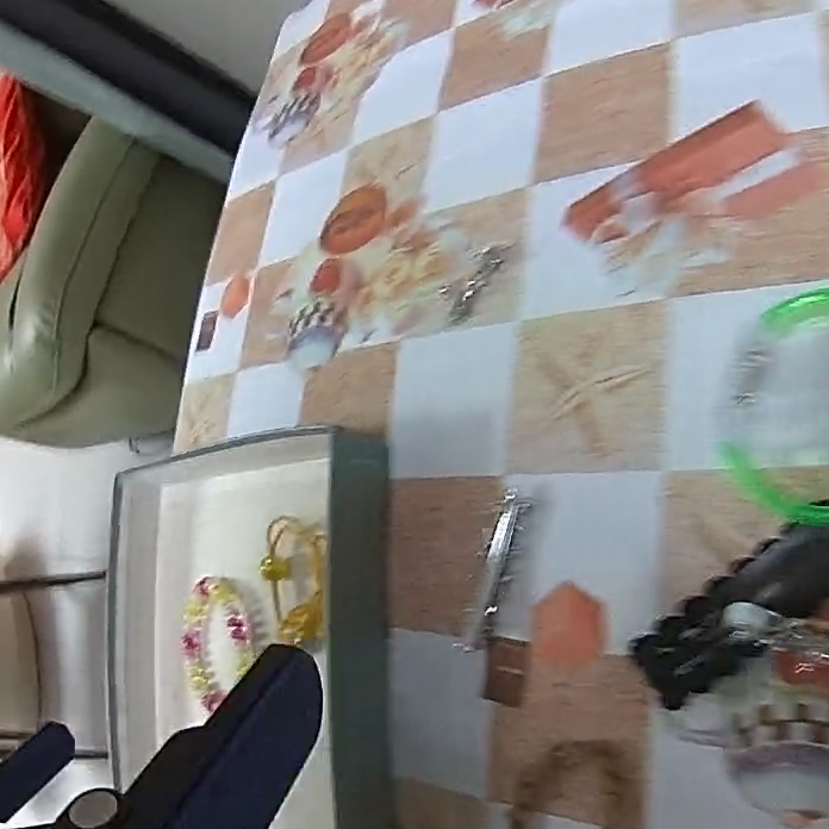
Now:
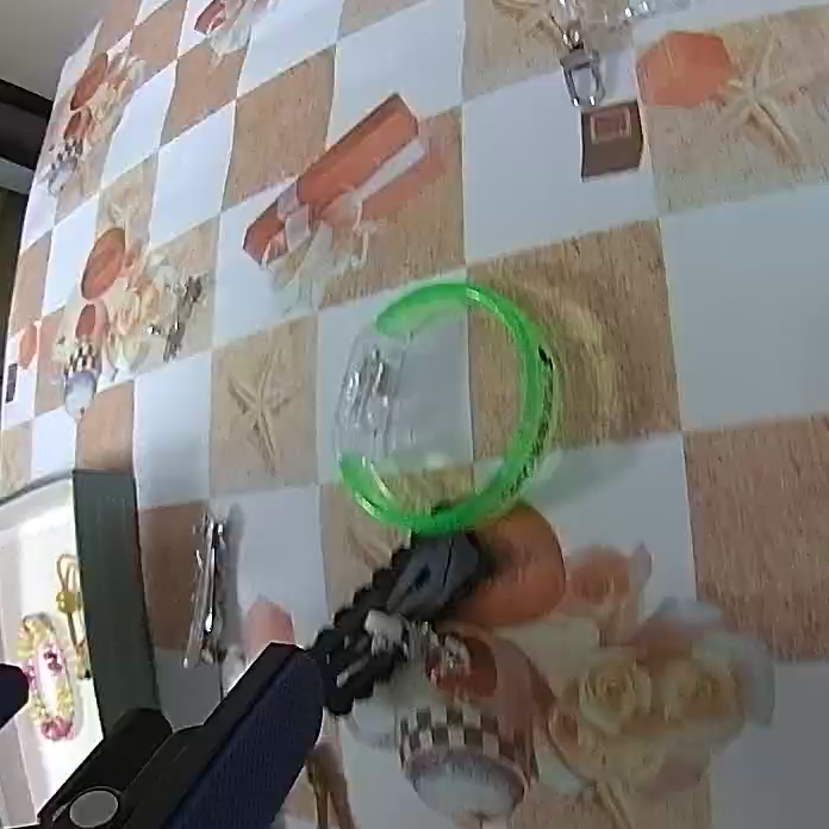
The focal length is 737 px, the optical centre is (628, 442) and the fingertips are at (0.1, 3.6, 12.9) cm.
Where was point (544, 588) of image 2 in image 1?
out of view
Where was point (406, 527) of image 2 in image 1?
[786, 520]
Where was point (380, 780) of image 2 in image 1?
[693, 779]
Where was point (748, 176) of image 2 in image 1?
out of view
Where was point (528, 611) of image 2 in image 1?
out of view
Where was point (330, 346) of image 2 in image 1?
[690, 334]
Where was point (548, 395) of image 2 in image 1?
out of view
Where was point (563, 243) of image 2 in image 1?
out of view
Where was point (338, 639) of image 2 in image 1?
[680, 629]
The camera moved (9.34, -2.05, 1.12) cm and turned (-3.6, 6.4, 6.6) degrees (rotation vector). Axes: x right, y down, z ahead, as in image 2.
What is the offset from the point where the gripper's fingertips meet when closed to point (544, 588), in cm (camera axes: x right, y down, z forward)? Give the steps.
In image 1: out of view, so can't triangulate
Depth by eye ≈ 21.0 cm
Right of the camera = (x − centre x) × depth / focal length = (544 − 628) × 21.0 / 737 = -2.4 cm
Down from the camera = (y − centre y) × depth / focal length = (588 − 442) × 21.0 / 737 = 4.2 cm
Offset = (right, down, depth) − fingertips = (-2.4, 4.2, 21.0) − (0.1, 3.6, 12.9) = (-2.5, 0.6, 8.1) cm
Between the fingers? no
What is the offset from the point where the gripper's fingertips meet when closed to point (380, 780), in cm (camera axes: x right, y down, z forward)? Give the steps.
In image 1: (693, 779)
Lens distortion: too large to triangulate
Depth by eye ≈ 22.5 cm
Right of the camera ≈ -8.6 cm
Down from the camera ≈ 11.7 cm
Offset = (right, down, depth) − fingertips = (-8.6, 11.7, 22.5) − (0.1, 3.6, 12.9) = (-8.7, 8.1, 9.6) cm
Between the fingers? no
